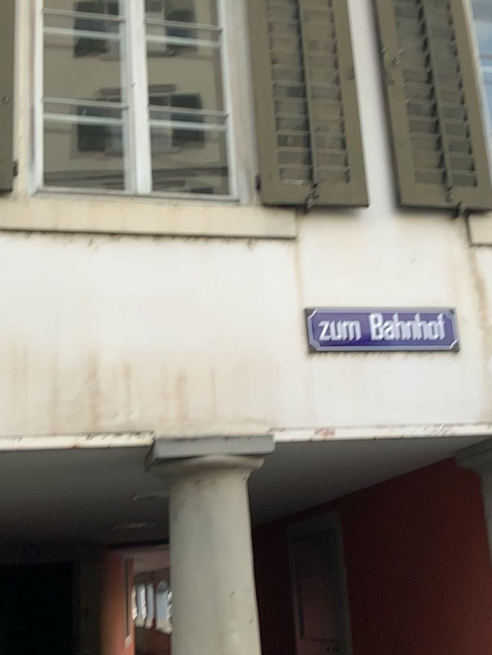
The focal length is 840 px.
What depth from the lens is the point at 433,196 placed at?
412cm

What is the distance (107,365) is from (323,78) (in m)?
1.79

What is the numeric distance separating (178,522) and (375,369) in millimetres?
1107

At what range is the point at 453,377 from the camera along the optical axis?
12.7ft

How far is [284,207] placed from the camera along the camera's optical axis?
154 inches

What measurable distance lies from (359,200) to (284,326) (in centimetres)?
75

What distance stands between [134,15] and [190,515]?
242 cm

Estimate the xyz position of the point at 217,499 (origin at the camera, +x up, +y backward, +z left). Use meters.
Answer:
(-0.71, -3.48, 0.12)

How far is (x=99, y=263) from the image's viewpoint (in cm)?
371

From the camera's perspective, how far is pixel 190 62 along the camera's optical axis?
417 cm

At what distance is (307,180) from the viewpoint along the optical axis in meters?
3.98

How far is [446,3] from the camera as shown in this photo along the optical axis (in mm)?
4497

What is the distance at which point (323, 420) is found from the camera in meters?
3.67

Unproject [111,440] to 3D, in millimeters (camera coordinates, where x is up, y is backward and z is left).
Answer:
(-461, -3461, 548)

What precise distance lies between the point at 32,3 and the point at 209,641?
2.98 m

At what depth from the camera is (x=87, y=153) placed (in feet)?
12.9

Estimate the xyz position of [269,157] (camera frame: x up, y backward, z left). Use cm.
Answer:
(80, -396, -11)
